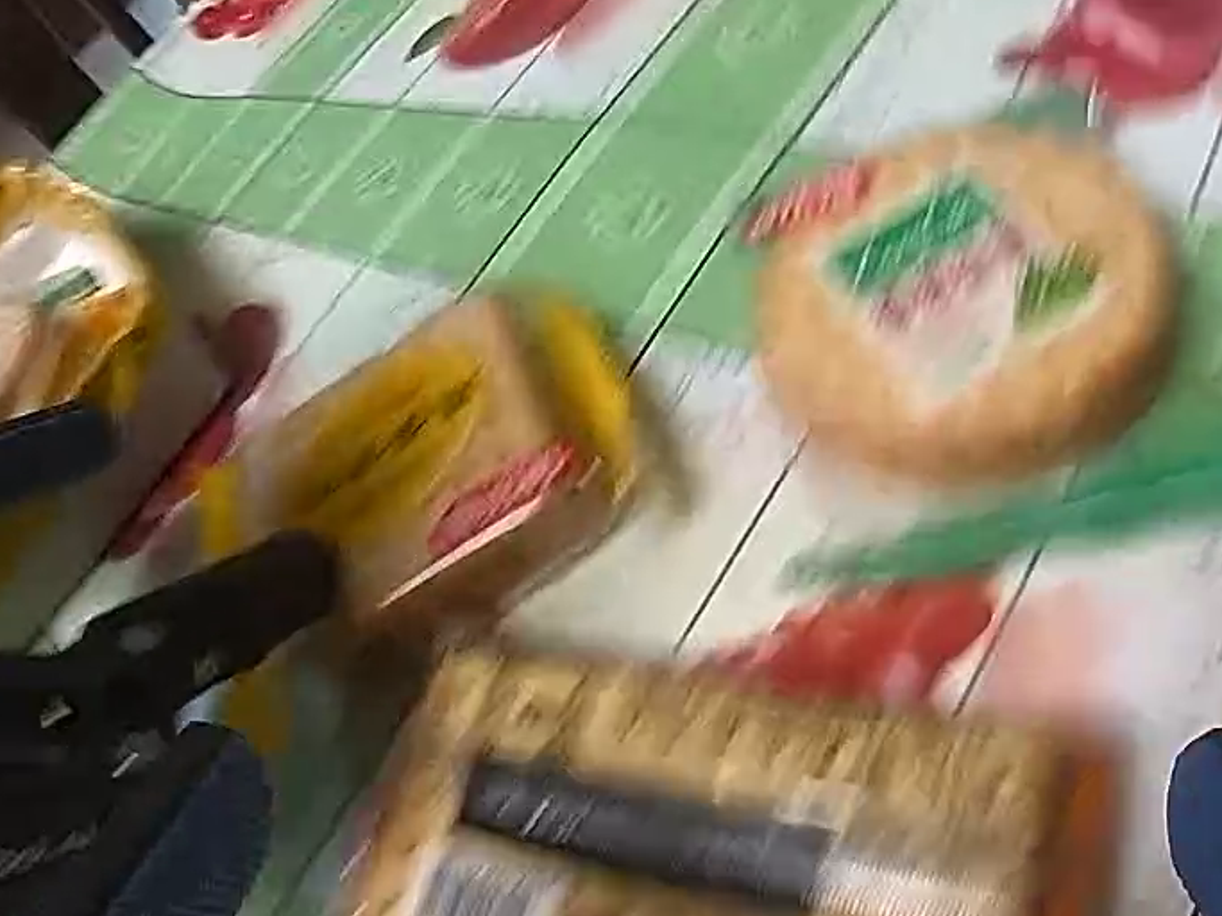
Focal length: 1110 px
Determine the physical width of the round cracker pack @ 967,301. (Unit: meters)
approximately 0.072 meters
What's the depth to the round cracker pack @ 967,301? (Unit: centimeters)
approximately 17.9 centimeters
